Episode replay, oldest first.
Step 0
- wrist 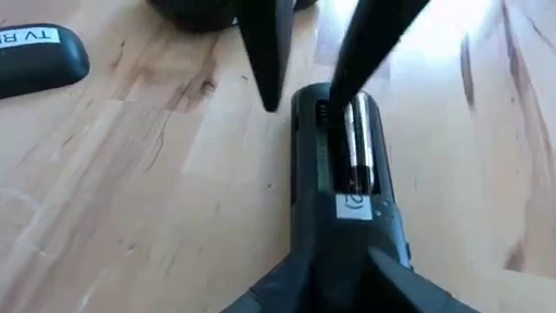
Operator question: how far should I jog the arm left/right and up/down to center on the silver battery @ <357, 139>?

Right by 1.4 centimetres, up by 3.0 centimetres.

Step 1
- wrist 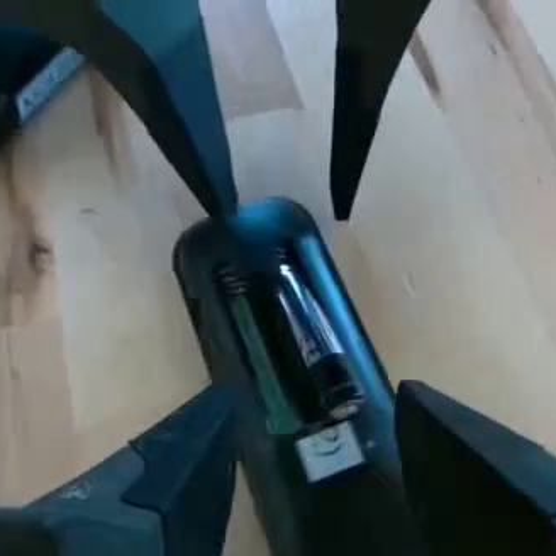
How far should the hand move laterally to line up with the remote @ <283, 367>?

Left by 0.7 centimetres.

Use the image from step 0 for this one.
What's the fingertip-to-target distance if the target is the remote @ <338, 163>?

4.1 centimetres.

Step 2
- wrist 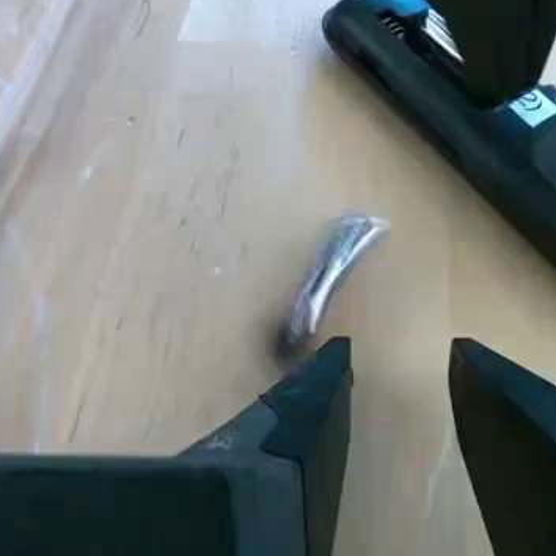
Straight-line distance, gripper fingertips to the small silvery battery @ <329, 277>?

2.7 centimetres.

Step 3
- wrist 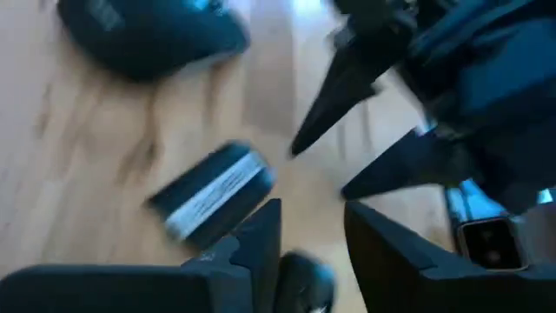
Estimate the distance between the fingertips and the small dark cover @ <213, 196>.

5.9 centimetres.

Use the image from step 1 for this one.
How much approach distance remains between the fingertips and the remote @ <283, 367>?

2.4 centimetres.

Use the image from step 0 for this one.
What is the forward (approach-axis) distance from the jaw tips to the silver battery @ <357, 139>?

4.1 centimetres.

